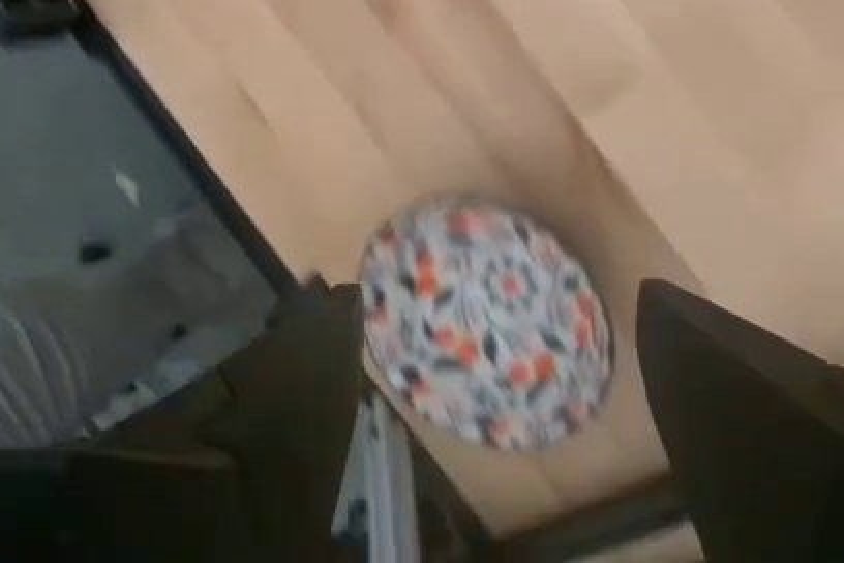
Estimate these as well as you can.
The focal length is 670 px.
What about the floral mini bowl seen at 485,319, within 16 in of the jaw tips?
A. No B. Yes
B. Yes
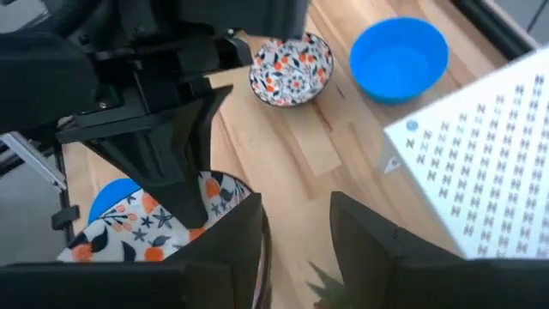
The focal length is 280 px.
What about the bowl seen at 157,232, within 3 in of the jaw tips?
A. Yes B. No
B. No
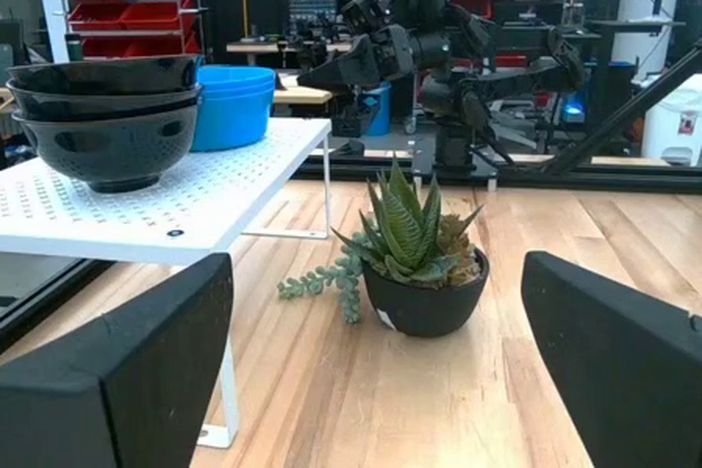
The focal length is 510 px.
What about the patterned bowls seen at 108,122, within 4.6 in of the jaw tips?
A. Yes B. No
B. No
